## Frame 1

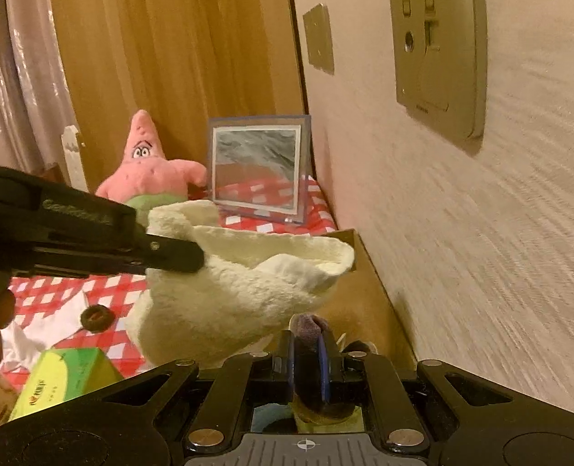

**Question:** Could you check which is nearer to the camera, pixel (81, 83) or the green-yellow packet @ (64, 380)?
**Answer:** The green-yellow packet @ (64, 380)

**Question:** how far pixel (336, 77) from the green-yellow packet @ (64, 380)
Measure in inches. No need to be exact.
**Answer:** 17 inches

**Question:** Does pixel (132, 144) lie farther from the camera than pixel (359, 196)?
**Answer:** Yes

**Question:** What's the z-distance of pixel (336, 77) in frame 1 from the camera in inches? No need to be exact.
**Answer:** 14 inches

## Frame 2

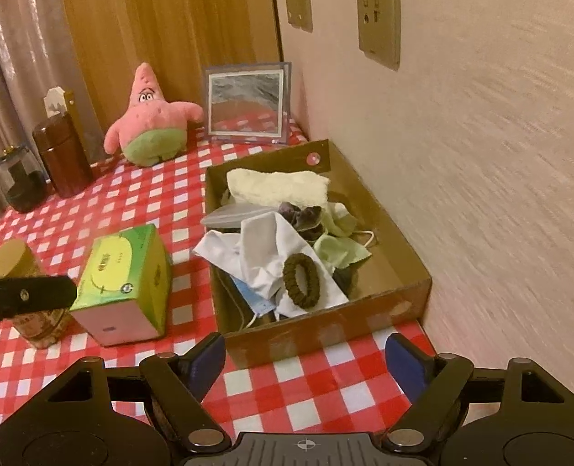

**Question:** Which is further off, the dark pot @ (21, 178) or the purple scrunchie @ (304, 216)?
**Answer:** The dark pot

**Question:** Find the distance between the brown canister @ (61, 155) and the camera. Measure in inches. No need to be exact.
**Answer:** 26 inches

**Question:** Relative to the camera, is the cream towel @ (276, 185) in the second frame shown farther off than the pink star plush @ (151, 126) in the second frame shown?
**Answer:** No

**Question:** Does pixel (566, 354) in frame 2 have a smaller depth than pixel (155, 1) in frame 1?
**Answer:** Yes

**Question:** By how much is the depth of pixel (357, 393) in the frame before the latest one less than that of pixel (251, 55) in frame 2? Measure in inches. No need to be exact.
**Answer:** 27 inches

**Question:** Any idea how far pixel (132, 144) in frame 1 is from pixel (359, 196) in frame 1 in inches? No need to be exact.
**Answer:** 19 inches

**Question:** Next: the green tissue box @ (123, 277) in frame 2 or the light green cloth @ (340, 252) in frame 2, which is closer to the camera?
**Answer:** The green tissue box

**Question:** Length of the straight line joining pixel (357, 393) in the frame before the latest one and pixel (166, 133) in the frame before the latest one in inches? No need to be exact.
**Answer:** 28 inches

